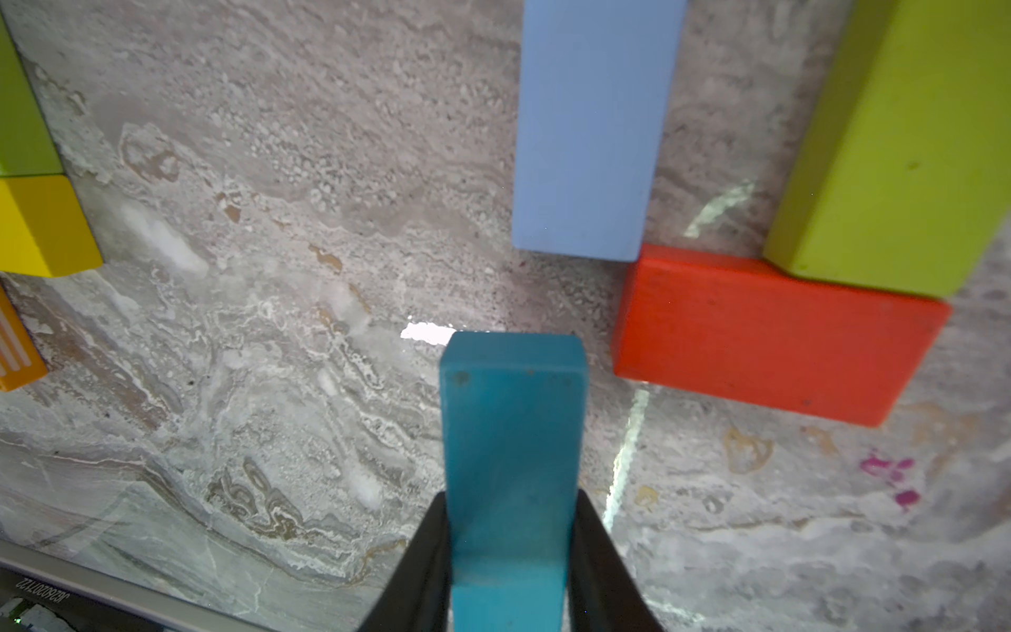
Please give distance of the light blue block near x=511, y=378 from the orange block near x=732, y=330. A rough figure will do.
51 mm
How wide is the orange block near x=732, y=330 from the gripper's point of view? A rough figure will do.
29 mm
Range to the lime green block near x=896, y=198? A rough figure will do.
64 mm
